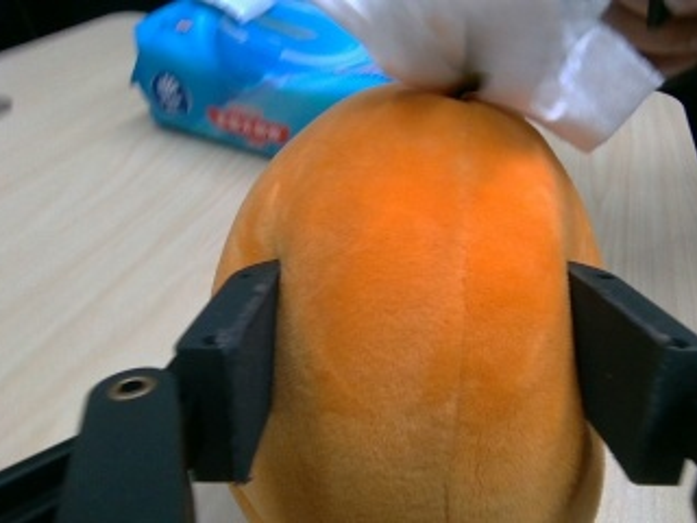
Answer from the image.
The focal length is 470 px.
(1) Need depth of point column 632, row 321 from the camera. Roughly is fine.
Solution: 70 mm
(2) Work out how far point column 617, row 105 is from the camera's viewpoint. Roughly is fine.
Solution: 115 mm
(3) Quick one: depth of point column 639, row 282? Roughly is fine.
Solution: 228 mm
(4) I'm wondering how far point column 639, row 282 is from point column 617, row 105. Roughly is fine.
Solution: 146 mm
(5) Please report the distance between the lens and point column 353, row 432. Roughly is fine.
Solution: 72 mm
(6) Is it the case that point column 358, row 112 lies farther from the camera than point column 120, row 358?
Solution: No
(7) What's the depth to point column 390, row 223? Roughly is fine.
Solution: 82 mm
